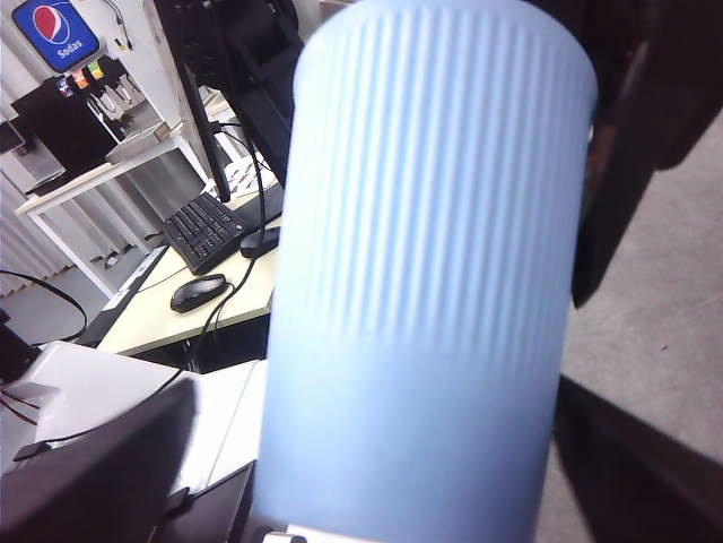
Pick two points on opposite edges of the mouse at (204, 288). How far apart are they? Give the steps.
Real span ~ 10.8 cm
Edges: (170, 306), (225, 278)
Span in the image = sqrt((225 - 170)**2 + (306 - 278)**2) = 62 px
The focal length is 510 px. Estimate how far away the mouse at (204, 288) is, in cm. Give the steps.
Depth = focal length * real span / span in the image = 510 * 10.8 / 62 = 88.8 cm
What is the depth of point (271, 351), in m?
0.100
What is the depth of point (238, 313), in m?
0.802
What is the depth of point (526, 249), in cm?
8.9
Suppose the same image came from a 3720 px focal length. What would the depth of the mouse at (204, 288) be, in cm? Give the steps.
Depth = focal length * real span / span in the image = 3720 * 10.8 / 62 = 648.0 cm
